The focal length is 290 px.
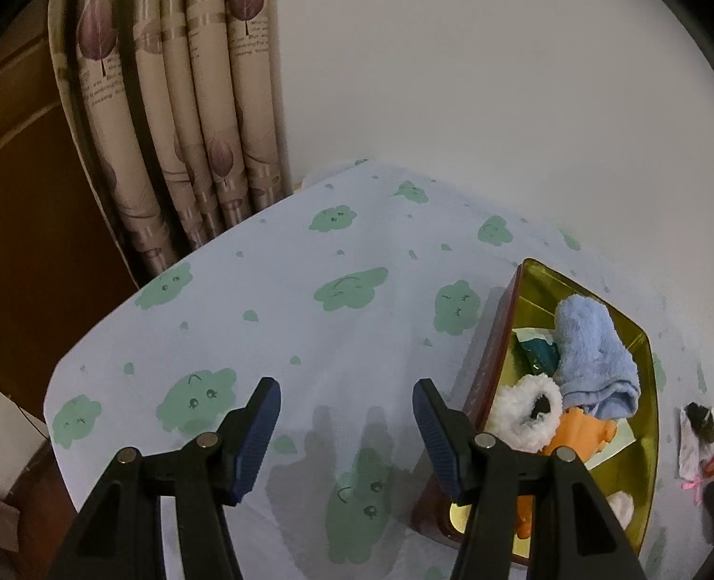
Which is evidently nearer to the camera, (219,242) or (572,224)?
(219,242)

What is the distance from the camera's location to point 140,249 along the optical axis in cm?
47.3

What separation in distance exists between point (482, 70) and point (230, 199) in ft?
1.831

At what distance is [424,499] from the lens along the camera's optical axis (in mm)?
137

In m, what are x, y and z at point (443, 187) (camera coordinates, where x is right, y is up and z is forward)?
(0.134, 0.158, 0.416)

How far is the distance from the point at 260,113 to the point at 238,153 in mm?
100

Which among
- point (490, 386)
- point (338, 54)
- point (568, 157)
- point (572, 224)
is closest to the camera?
point (490, 386)

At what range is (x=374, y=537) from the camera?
122mm

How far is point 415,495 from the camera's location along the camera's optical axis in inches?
5.57

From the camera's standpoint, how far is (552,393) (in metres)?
0.137

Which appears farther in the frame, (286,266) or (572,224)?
(572,224)

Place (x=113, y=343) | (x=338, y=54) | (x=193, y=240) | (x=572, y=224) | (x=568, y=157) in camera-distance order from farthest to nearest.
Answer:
(x=193, y=240), (x=338, y=54), (x=572, y=224), (x=568, y=157), (x=113, y=343)

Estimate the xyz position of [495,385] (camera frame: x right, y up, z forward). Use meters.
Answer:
(0.080, -0.054, 0.147)

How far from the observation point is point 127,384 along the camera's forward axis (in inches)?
6.55

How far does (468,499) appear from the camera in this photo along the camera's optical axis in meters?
0.060

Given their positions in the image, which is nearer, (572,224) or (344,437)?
(344,437)

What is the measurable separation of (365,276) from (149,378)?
208 millimetres

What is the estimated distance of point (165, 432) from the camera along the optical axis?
14.9 centimetres

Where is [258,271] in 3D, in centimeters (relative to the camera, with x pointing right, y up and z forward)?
(-9.3, 1.8, 26.6)

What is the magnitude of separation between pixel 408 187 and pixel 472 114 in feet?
0.507

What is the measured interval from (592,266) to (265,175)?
2.184 feet

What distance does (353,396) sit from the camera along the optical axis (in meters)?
0.188

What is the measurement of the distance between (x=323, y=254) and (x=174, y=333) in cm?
16.2
